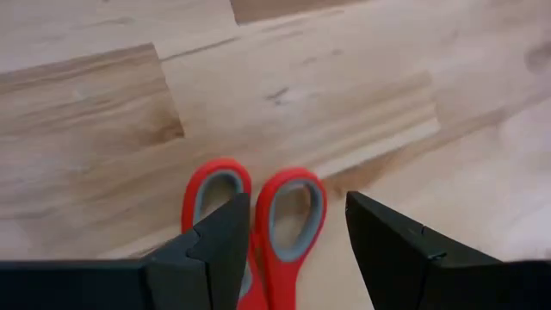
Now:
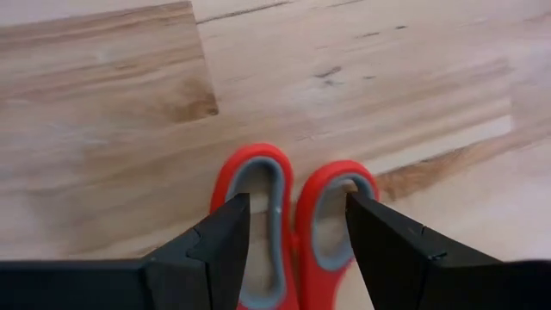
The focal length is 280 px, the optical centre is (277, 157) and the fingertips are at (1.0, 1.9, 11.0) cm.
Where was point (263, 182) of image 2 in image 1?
[224, 192]
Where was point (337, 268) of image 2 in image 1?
[295, 259]
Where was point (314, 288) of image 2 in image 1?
[274, 278]
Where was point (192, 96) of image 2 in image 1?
[160, 122]
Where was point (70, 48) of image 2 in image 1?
[49, 90]
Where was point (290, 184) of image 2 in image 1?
[249, 191]
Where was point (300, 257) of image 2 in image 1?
[262, 251]
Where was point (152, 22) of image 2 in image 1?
[121, 63]
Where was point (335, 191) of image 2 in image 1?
[287, 194]
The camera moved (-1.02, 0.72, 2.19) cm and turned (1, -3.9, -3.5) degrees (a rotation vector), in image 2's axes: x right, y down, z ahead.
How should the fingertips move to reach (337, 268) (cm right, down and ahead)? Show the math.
Same point in image 1: (295, 259)
Lens distortion: small
Without the rotation = (295, 259) rotated by (-1, 3.9, 3.5) degrees = (308, 267)
Parallax in x = 308 − 337 = -29 px
Pixels from centre = 308 − 277 = 31 px
Depth = (focal length × move right − pixels from centre × move ahead) / parallax = (280 × (-1.02) − 31 × 2.19) / (-29) = (-285.6 − 67.89) / (-29) = -353.49 / (-29) = 12.2 cm
Right of the camera = (x − centre x) × depth / focal length = (337 − 277) × 12.2 / 280 = 2.6 cm
Down from the camera = (y − centre y) × depth / focal length = (268 − 157) × 12.2 / 280 = 4.8 cm
From the fingertips = (right, down, depth) − fingertips = (2.6, 4.8, 12.2) − (1.0, 1.9, 11.0) = (1.6, 2.9, 1.2) cm
Between the fingers? no
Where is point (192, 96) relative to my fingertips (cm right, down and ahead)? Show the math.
Same point in image 1: (160, 122)
Lens distortion: small
Without the rotation = (160, 122) rotated by (-1, 3.9, 3.5) degrees = (184, 121)
Parallax in y = 121 − 96 = 25 px
Pixels from centre = 121 − 157 = -36 px
Depth = (focal length × move down − pixels from centre × move ahead) / parallax = (280 × 0.72 − (-36) × 2.19) / 25 = (201.6 − (-78.84)) / 25 = 280.44 / 25 = 11.2 cm
Right of the camera = (x − centre x) × depth / focal length = (192 − 277) × 11.2 / 280 = -3.4 cm
Down from the camera = (y − centre y) × depth / focal length = (96 − 157) × 11.2 / 280 = -2.4 cm
From the fingertips = (right, down, depth) − fingertips = (-3.4, -2.4, 11.2) − (1.0, 1.9, 11.0) = (-4.4, -4.3, 0.2) cm
Between the fingers? no
